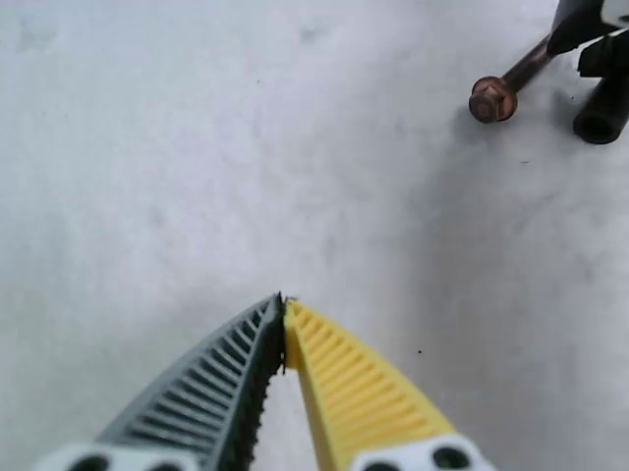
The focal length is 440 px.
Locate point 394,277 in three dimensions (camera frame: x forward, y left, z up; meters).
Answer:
(0.169, -0.030, -0.016)

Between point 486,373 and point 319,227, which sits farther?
point 319,227

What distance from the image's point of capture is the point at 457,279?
166 millimetres

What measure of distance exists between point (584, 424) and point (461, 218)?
0.081 metres

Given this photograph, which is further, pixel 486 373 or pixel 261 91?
pixel 261 91

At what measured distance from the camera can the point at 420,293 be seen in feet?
0.542

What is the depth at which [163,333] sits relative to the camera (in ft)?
0.552

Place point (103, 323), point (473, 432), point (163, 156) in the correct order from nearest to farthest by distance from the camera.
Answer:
1. point (473, 432)
2. point (103, 323)
3. point (163, 156)

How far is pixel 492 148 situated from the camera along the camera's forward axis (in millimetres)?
186

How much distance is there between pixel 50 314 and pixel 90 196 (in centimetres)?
5.2

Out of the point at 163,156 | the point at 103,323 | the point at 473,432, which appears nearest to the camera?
the point at 473,432

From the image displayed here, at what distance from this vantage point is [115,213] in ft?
0.625

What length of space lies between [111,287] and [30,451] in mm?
63

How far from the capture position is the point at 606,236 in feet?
0.549

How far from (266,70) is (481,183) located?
0.113 m

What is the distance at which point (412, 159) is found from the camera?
0.615ft

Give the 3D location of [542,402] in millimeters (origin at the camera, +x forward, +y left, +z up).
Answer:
(148, -75, -56)

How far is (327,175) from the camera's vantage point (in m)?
0.188

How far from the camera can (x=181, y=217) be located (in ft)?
0.613

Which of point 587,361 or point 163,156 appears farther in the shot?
point 163,156

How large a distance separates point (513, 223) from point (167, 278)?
13.7 cm

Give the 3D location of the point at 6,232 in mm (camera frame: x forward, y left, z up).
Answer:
(191, 133, 1)

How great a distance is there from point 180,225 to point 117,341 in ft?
0.168
